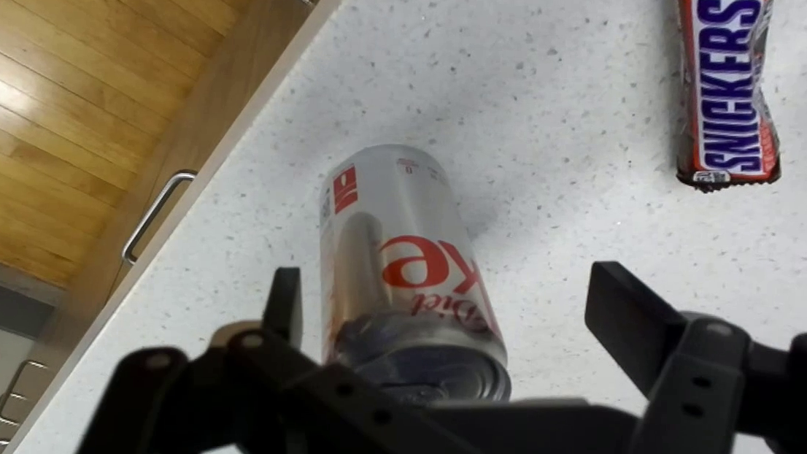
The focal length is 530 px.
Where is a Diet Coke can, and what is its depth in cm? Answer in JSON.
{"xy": [413, 334], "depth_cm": 15.0}
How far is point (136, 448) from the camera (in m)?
0.086
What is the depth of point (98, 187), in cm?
125.6
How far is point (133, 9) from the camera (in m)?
1.001
